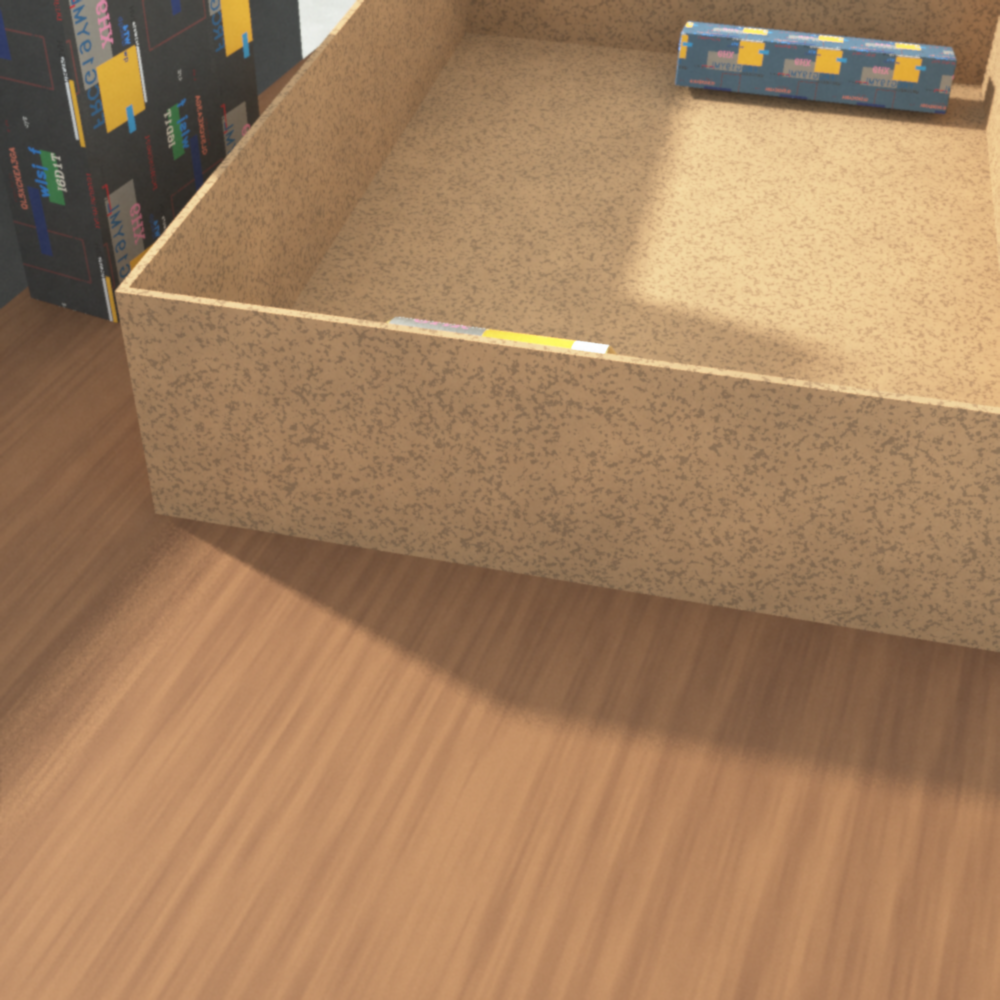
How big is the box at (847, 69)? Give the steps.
Physical span ≈ 18.9 cm
Endpoints: (679, 52), (952, 81)
Span in pixels = sqrt((952 - 679)^2 + (81 - 52)^2) = 275 px
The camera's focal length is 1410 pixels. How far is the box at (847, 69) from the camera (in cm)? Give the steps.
Depth = focal length * physical span / span in pixels = 1410 * 18.9 / 275 = 96.9 cm
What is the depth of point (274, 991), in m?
0.471
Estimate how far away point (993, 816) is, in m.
0.532
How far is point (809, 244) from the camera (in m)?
0.857
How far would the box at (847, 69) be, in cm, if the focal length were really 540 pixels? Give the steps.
Depth = focal length * physical span / span in pixels = 540 * 18.9 / 275 = 37.1 cm
